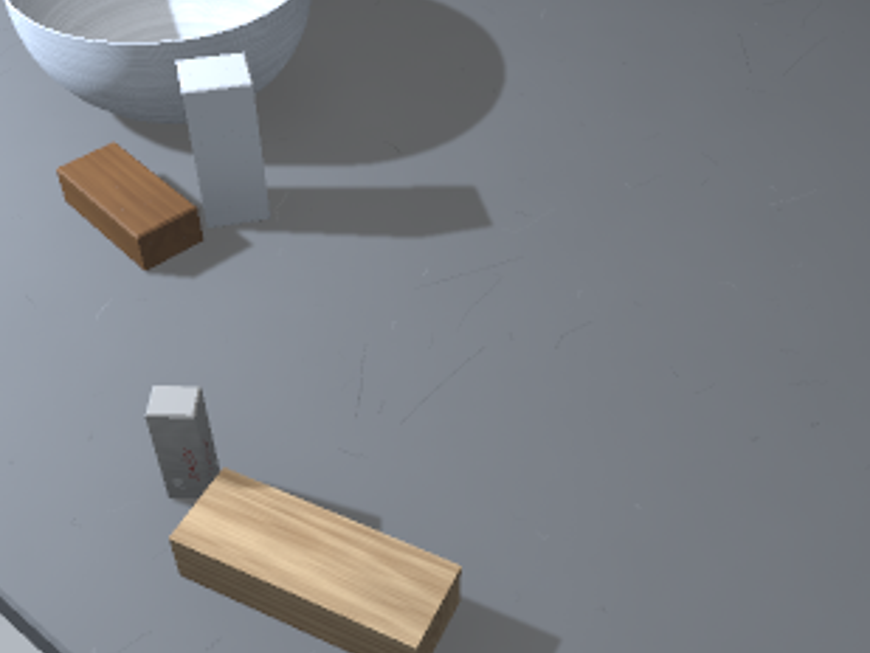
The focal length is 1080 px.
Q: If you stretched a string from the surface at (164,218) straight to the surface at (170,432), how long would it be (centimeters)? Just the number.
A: 15.4
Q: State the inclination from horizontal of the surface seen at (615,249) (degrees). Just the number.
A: 0
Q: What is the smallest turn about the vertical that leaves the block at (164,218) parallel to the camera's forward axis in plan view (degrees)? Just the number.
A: 44
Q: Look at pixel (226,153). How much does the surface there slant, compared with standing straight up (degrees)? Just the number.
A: 0
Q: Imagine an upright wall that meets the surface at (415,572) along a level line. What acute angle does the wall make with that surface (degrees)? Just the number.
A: 90
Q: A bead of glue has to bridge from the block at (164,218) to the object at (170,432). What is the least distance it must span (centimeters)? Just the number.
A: 12.4
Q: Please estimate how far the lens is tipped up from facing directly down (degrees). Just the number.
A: 45
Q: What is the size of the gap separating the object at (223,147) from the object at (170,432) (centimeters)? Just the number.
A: 15.3
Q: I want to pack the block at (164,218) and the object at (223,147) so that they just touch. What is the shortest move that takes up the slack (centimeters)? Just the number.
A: 0.7
